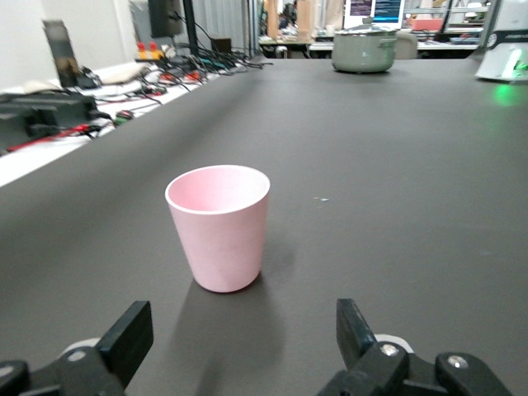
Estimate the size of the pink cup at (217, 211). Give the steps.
Real size ≈ 10.2 cm
Edges: (217, 166), (217, 291)
Apparent size = 291 − 166 = 125 px
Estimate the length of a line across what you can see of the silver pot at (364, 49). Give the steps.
Real size ≈ 22.5 cm
Edges: (334, 45), (393, 50)
Apparent size = √((393 − 334)² + (50 − 45)²) = 59 px
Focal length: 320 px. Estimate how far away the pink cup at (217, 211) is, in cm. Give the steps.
Depth = focal length × real size / apparent size = 320 × 10.2 / 125 = 26.1 cm
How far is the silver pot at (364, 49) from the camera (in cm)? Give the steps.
Depth = focal length × real size / apparent size = 320 × 22.5 / 59 = 122.0 cm
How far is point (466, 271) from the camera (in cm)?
26.6
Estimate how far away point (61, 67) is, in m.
1.118
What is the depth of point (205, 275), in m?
0.242
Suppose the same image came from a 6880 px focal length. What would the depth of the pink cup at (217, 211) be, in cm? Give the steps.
Depth = focal length × real size / apparent size = 6880 × 10.2 / 125 = 561.4 cm
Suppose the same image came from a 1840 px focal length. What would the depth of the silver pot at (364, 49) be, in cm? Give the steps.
Depth = focal length × real size / apparent size = 1840 × 22.5 / 59 = 701.7 cm
